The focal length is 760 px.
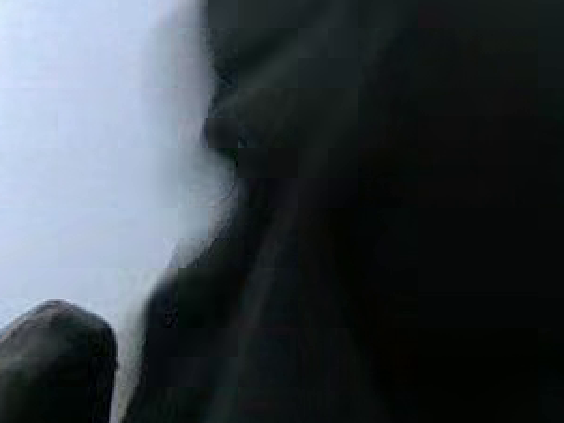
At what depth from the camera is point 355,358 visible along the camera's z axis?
0.271ft

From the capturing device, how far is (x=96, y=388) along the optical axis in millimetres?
87

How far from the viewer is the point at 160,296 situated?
8.2cm

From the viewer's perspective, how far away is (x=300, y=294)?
84 mm

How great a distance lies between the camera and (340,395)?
0.077 metres

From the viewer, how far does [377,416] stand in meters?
0.078

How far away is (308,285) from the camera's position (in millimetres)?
84

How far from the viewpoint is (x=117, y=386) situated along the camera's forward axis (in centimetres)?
8.5

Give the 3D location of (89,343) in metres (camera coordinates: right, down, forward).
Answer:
(-0.020, 0.014, 0.076)

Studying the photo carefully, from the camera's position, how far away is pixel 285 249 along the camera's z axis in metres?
0.082
